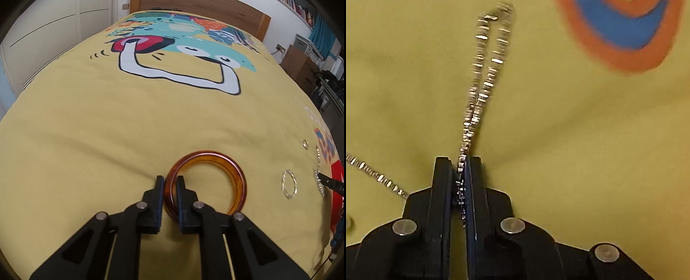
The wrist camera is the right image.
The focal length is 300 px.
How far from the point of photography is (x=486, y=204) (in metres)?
0.09

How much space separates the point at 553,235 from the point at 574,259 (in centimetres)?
2.3

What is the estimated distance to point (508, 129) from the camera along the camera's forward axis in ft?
0.37

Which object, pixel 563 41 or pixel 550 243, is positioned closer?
pixel 550 243

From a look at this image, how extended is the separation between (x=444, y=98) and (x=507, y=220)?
0.06 metres

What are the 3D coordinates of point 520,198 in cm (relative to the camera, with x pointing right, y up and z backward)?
(0.1, -2.1, -10.6)

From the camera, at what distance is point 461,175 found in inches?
4.20

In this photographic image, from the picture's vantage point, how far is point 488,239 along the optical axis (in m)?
0.08

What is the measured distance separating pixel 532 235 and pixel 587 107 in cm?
5.6

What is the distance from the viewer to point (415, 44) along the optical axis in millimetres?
124

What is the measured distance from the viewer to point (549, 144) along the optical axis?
112mm

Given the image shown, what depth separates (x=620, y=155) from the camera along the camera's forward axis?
4.36 inches

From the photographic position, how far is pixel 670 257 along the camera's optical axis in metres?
0.10

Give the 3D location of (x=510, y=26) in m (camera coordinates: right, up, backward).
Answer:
(-0.003, 0.049, -0.125)

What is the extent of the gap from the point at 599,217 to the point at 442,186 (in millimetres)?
56

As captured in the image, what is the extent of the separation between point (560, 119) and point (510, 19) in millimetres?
50

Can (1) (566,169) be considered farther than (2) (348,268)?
Yes

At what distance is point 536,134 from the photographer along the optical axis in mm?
113

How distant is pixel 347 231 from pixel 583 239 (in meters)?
0.09

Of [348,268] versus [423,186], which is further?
[423,186]

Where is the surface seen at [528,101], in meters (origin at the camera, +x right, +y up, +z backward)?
(0.004, 0.014, -0.116)
